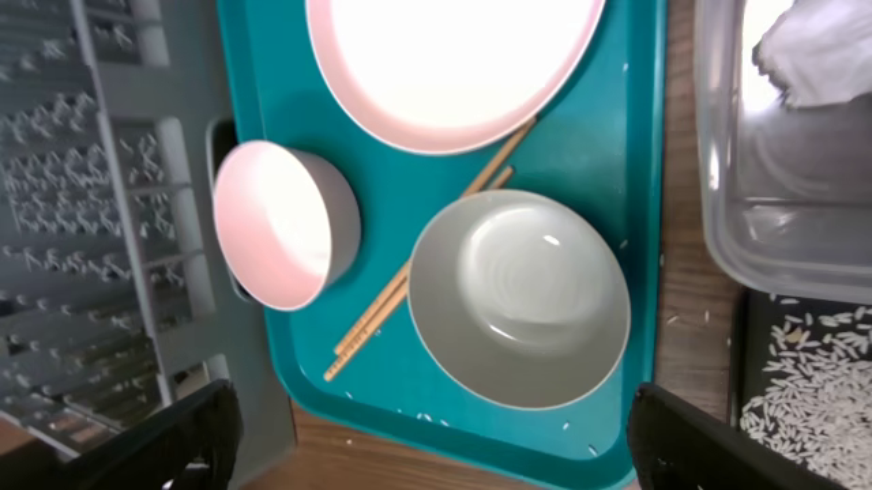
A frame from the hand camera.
**Find the left/right offset of the chopstick at column 391, row 297 relative to the tips of the gripper.
1: left 31 millimeters 2: right 31 millimeters**
1

**My fingers vs the bowl at column 286, row 203: how far apart, left to right?
1: left 117 millimeters 2: right 117 millimeters**
1

**Is the chopstick at column 391, row 297 still farther away than 90 millimeters along the line the tool tip is pointing?
1: No 2: Yes**
2

**How much more must the gripper move forward for its fingers to be level with the bowl at column 286, row 203?
1: 556 millimeters 2: 258 millimeters**
2

